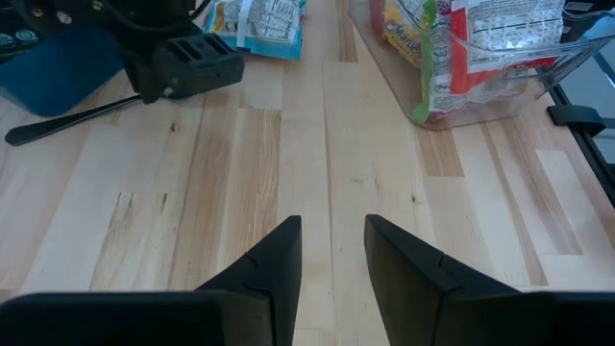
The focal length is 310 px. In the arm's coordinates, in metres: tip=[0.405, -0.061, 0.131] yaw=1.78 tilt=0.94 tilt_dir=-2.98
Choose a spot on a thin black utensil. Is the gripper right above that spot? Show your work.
Thin black utensil: pixel (26, 134)
Going straight down, the gripper lands at: (312, 310)
Offset right in the image ≈ -0.259 m
Offset up in the image ≈ 0.140 m
Image right, in the arm's axes = (cos(yaw), sin(yaw)) = (cos(1.78), sin(1.78)) = (-0.208, 0.978)
Image up, in the arm's axes = (-sin(yaw), cos(yaw)) = (-0.978, -0.208)
Move = offset right · image right + offset up · image up = -0.259 · (-0.208, 0.978) + 0.140 · (-0.978, -0.208) = (-0.083, -0.282) m
Target = tip + move = (0.405, -0.061) + (-0.083, -0.282) = (0.322, -0.343) m
Distance to move = √((-0.083)² + (-0.282)²) = 0.294 m
Lined up (within 0.02 m)? 0.294 ≥ 0.02, so no
